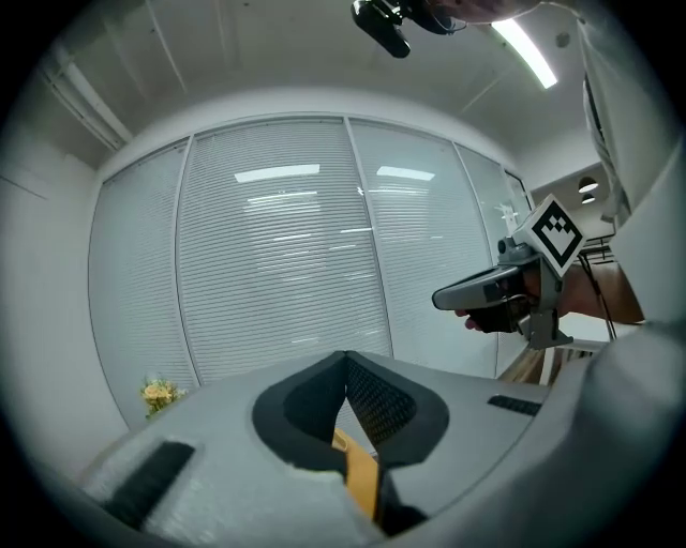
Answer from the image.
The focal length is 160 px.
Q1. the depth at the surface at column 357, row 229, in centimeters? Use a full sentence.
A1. From the viewpoint of this photo, the surface at column 357, row 229 is 85.2 cm away.

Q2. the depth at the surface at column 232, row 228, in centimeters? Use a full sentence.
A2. From the viewpoint of this photo, the surface at column 232, row 228 is 70.4 cm away.

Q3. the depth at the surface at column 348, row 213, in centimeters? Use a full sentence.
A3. From the viewpoint of this photo, the surface at column 348, row 213 is 85.0 cm away.

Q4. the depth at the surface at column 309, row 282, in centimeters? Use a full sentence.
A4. From the viewpoint of this photo, the surface at column 309, row 282 is 77.3 cm away.

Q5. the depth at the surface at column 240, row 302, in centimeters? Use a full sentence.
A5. From the viewpoint of this photo, the surface at column 240, row 302 is 68.8 cm away.

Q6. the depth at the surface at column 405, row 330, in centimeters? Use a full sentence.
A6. From the viewpoint of this photo, the surface at column 405, row 330 is 85.7 cm away.

